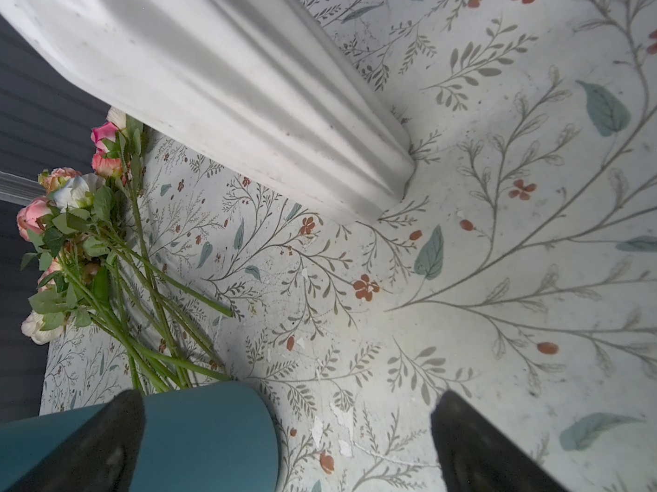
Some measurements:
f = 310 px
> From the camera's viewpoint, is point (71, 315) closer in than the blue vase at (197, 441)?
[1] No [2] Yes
[1]
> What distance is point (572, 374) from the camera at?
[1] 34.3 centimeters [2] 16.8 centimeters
[2]
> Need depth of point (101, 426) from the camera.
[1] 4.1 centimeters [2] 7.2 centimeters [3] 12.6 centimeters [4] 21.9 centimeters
[2]
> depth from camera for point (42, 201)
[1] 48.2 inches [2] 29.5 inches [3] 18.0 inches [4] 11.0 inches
[3]
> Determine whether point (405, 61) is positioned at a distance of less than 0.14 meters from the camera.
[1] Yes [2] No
[2]
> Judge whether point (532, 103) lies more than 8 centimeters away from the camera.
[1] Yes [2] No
[1]
